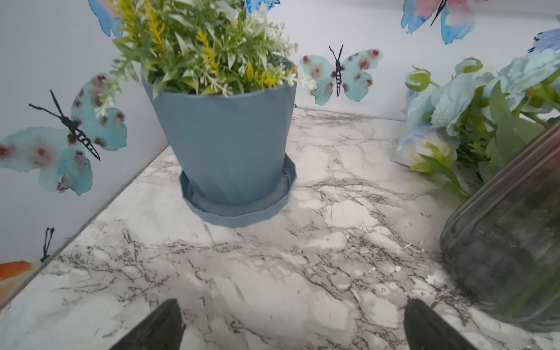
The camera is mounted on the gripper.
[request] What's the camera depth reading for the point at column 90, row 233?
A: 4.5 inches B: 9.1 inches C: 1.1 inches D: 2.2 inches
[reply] B
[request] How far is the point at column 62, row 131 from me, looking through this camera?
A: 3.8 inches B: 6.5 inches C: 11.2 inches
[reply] C
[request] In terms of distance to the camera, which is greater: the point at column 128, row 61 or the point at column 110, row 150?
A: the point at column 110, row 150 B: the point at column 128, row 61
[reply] A
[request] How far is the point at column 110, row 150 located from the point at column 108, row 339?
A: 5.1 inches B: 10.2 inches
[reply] B
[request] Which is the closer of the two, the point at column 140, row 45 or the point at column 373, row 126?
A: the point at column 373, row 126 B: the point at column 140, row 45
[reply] B
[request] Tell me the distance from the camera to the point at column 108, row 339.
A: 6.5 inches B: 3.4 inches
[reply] A
